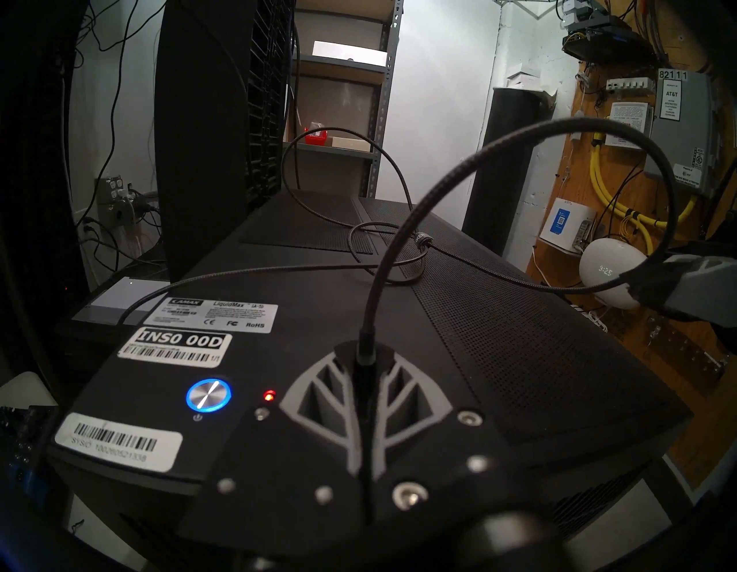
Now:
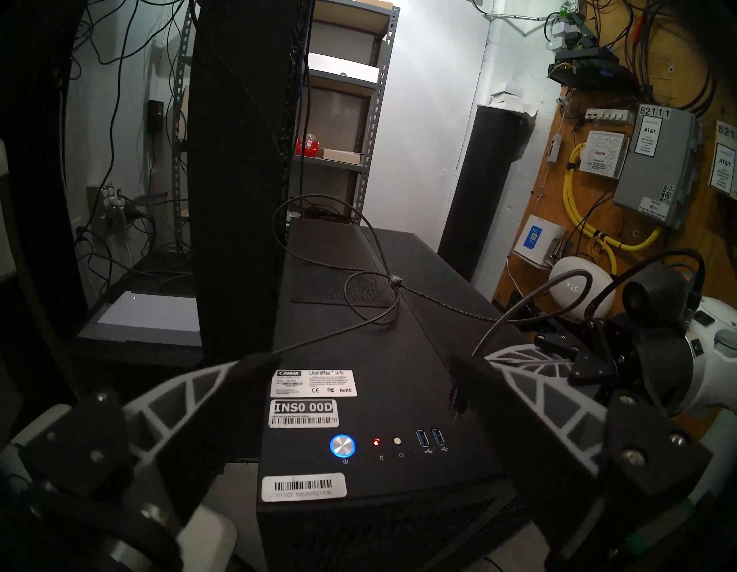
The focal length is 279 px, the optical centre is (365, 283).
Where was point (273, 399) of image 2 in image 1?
[144, 326]
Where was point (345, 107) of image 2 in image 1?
[355, 97]
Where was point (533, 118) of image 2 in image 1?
[553, 98]
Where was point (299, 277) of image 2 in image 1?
[261, 224]
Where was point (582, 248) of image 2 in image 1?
[614, 229]
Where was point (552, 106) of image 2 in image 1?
[571, 85]
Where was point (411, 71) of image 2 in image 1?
[421, 56]
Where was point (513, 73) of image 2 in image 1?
[529, 56]
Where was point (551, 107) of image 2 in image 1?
[570, 85]
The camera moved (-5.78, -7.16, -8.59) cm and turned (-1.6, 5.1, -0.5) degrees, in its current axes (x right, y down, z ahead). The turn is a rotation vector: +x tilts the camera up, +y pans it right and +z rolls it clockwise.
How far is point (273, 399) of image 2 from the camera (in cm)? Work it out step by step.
Match in image 1: (144, 326)
Lens distortion: too large to triangulate
Estimated depth ≈ 21.0 cm
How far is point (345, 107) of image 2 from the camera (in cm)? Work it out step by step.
Match in image 1: (355, 97)
Lens distortion: too large to triangulate
Estimated depth ≈ 148.8 cm
